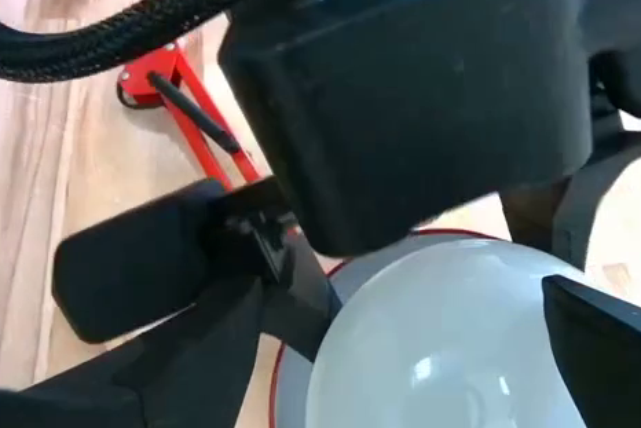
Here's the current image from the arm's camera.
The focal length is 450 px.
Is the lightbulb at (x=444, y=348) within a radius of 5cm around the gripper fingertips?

Yes

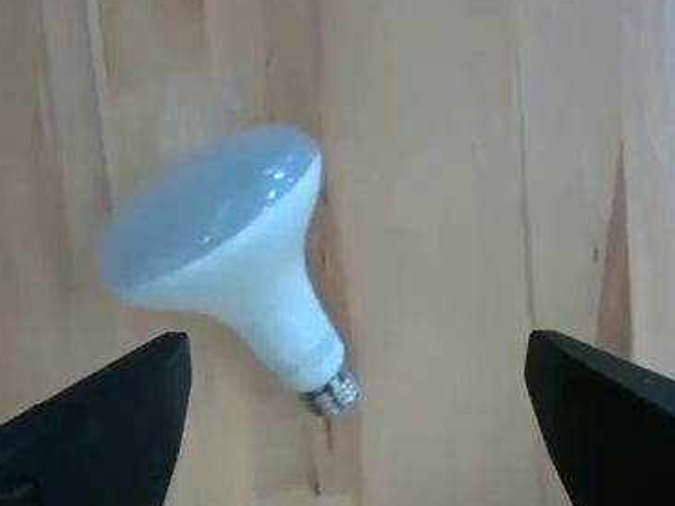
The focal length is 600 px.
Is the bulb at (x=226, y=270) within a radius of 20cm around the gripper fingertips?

Yes

